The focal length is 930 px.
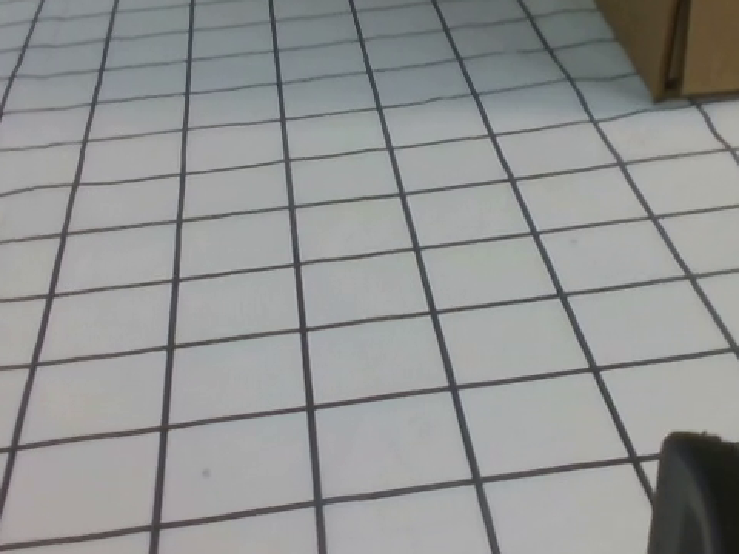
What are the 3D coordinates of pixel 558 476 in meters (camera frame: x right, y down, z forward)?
(0.055, 0.059, 0.273)

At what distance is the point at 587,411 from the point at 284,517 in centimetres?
10.0

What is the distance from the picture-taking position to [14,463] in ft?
0.950

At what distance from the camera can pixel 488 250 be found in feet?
1.176

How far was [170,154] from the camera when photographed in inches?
16.86

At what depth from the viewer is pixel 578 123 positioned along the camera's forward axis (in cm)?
42.4

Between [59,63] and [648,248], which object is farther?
[59,63]

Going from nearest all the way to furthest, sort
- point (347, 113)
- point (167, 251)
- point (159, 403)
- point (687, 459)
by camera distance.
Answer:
point (687, 459) → point (159, 403) → point (167, 251) → point (347, 113)

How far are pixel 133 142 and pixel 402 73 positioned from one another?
138mm

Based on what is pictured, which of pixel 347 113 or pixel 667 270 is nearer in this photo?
pixel 667 270

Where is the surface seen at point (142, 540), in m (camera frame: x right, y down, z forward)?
(-0.064, 0.075, 0.264)

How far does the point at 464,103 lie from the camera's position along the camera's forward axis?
0.445m

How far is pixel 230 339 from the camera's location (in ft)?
1.078

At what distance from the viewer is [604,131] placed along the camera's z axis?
418 millimetres

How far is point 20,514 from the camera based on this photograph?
0.274m

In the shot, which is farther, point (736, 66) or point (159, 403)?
point (736, 66)

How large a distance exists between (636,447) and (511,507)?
0.044 m

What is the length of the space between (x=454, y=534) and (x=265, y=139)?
0.762 feet

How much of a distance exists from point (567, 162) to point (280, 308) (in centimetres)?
14.5

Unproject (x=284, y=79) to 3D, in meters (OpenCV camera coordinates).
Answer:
(-0.043, -0.100, 0.477)

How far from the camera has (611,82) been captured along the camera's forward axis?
45.1 cm

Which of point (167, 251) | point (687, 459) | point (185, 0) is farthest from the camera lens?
point (185, 0)

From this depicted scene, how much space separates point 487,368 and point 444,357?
0.015 metres
